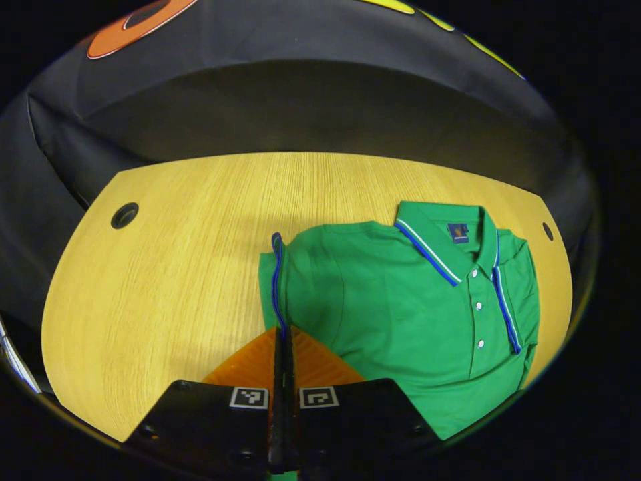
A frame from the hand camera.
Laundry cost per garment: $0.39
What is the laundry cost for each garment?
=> The laundry cost is $0.39 per garment.
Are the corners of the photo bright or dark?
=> Dark, nearly black
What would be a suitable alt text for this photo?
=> A gripper takes hold of the edge of a green polo shirt lying on a wooden surface.
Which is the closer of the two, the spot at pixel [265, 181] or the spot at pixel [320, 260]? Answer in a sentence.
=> Of the spot at pixel [265, 181] and the spot at pixel [320, 260], the lower depth value goes to the spot at pixel [320, 260].
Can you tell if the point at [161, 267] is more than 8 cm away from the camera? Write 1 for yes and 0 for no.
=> 1
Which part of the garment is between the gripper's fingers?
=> A blue-trimmed edge, likely a sleeve cuff
